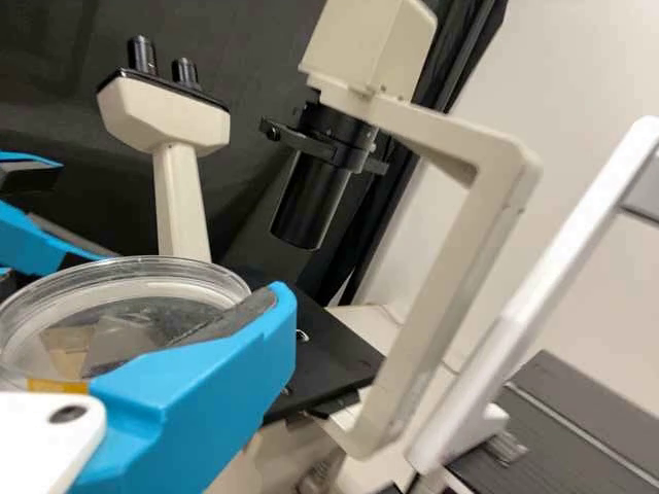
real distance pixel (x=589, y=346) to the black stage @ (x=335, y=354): 22.4 in.
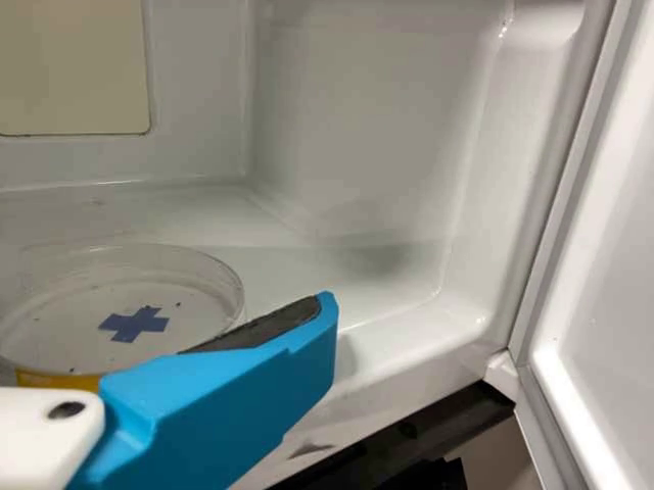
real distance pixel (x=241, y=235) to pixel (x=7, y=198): 6.2 in.
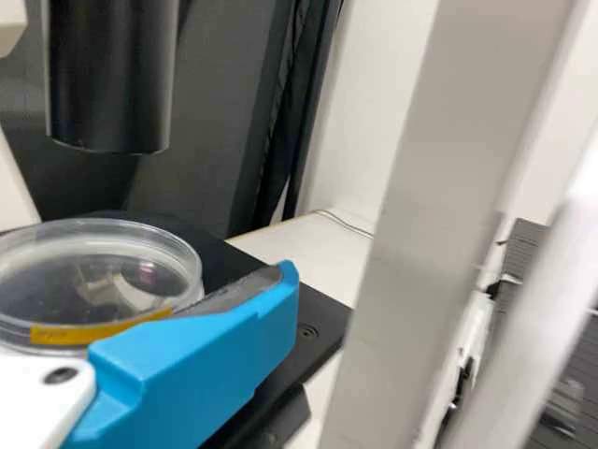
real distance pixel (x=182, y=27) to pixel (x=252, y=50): 5.8 in.
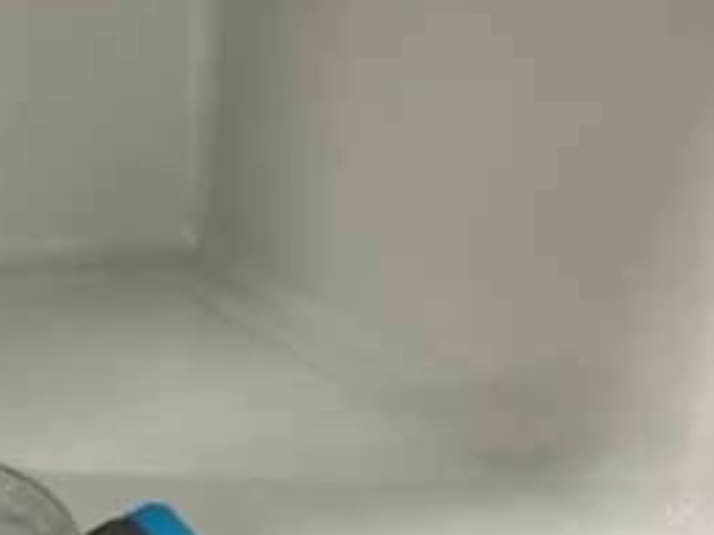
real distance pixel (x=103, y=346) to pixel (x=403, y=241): 3.4 in.
